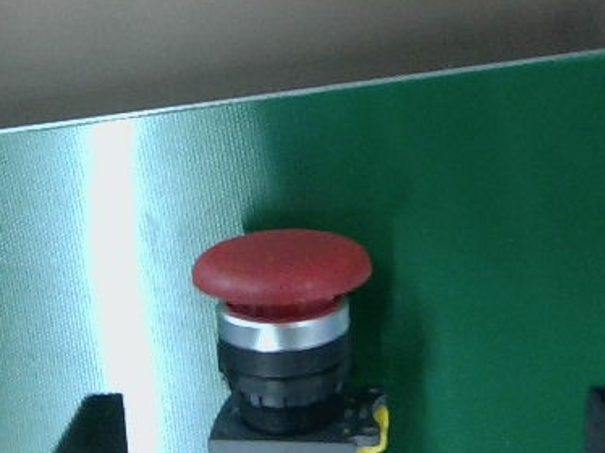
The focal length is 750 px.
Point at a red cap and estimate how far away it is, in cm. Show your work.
Pixel: (272, 274)
Edge pixels: (193, 275), (369, 275)
Size in the image = 369 - 193 = 176 px
Physical size ~ 4.0 cm
Distance = focal length * physical size / size in the image = 750 * 4.0 / 176 = 17.0 cm
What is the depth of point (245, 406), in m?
0.168
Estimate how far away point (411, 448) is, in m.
0.182
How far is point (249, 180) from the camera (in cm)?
18.4
